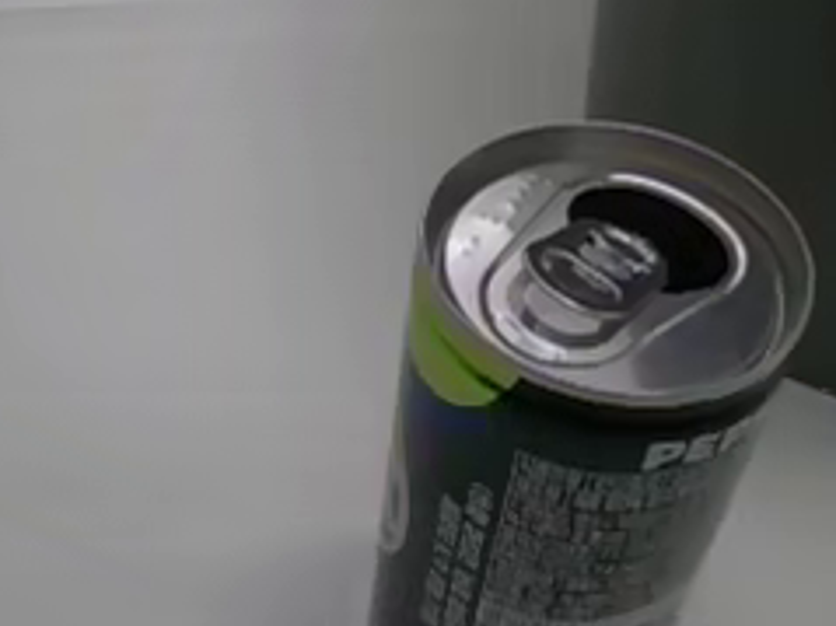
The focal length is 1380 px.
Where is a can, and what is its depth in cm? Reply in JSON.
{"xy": [582, 372], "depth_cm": 17.4}
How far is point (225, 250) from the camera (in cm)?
32.7
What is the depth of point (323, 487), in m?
0.282
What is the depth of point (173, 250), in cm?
32.7
